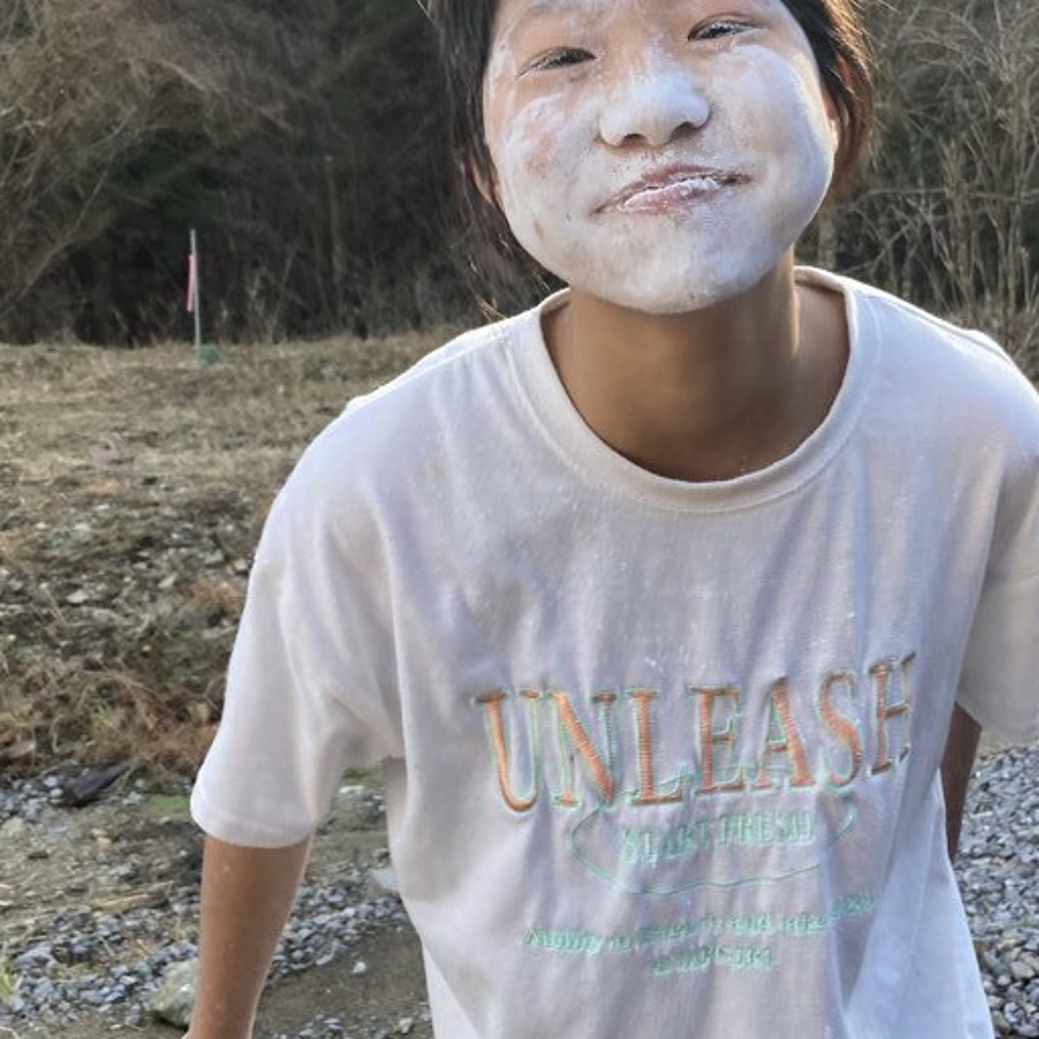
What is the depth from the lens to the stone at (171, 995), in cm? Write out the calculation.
Opposite edges: (191, 958), (167, 1026)
Actual span across the line of sight ≈ 13.6 cm
Span in pixels = √((191 − 167)² + (1026 − 958)²) = 72 px
Focal length ≈ 1660 px
Depth = focal length × actual span ÷ span in pixels = 1660 × 13.6 ÷ 72 = 313.6 cm
